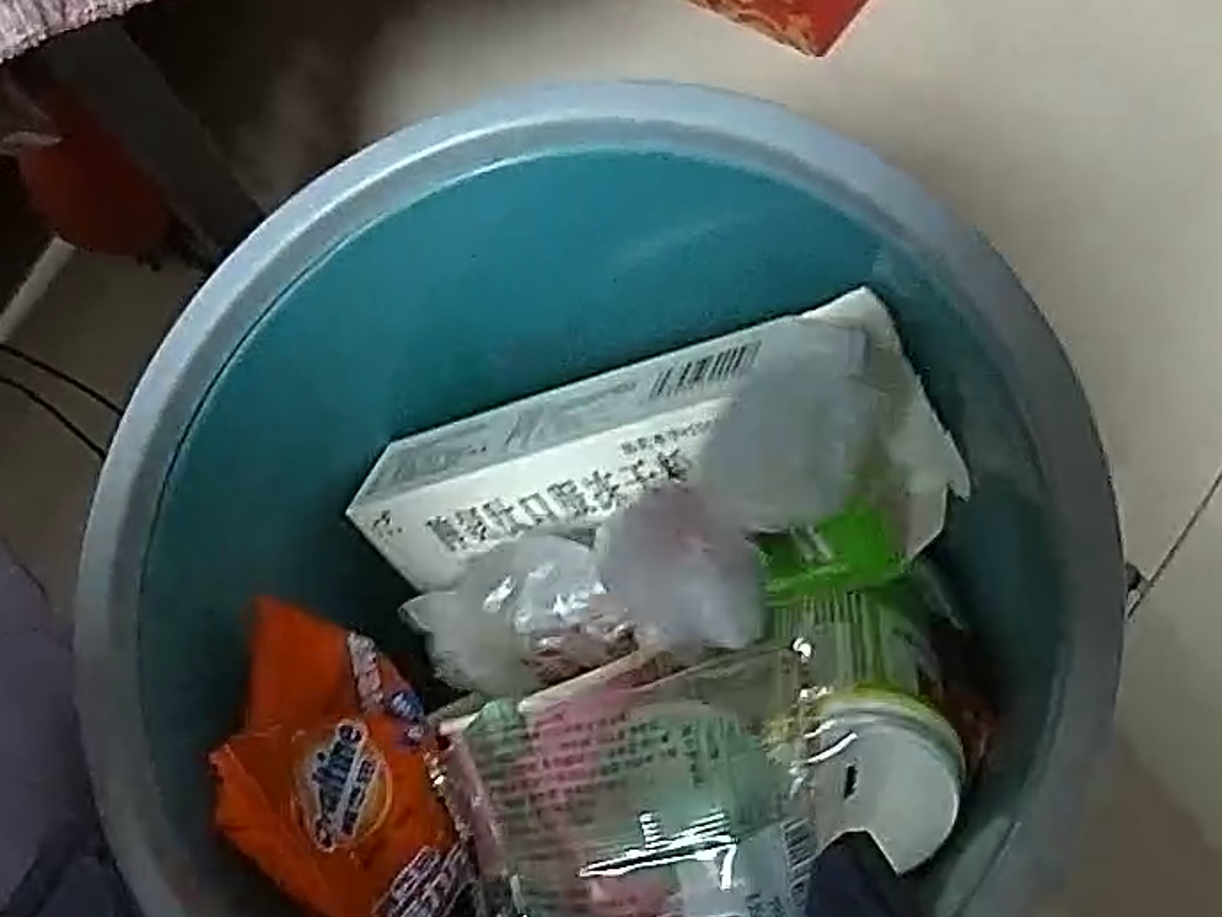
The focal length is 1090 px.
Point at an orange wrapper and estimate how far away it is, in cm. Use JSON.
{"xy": [346, 799], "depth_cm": 25.3}
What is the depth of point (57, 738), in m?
0.262
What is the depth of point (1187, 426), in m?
0.530
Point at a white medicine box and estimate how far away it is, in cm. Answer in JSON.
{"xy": [564, 479], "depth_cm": 27.6}
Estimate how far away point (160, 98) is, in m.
0.551
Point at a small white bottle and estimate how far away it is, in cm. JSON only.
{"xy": [903, 772], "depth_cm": 22.9}
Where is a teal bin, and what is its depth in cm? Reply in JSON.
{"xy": [1061, 426], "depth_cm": 17.8}
